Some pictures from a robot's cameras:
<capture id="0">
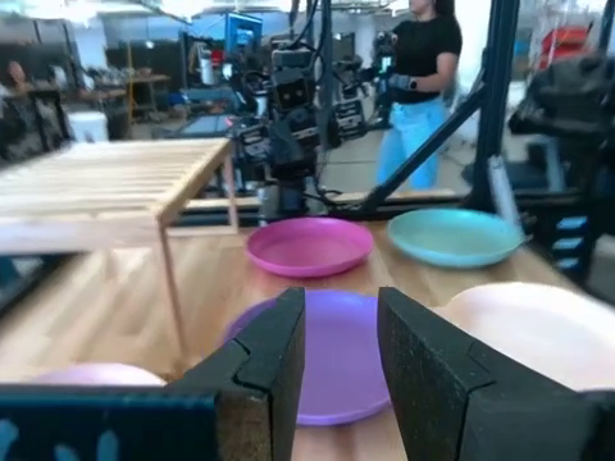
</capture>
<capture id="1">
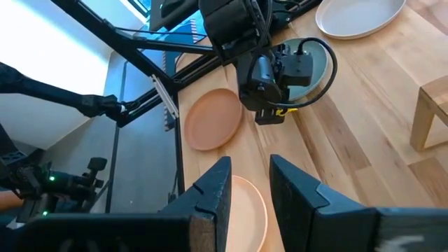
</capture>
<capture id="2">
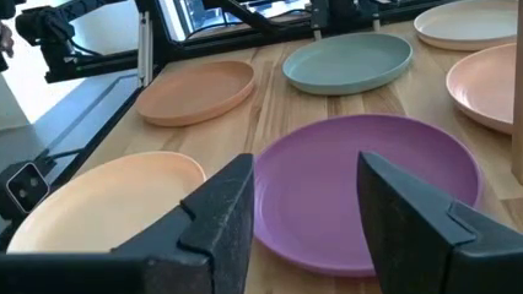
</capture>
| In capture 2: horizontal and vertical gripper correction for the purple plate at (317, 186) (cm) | right 3.4, down 15.1 |
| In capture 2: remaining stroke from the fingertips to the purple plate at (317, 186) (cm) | 22.7 |
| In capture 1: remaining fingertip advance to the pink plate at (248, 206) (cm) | 28.8 |
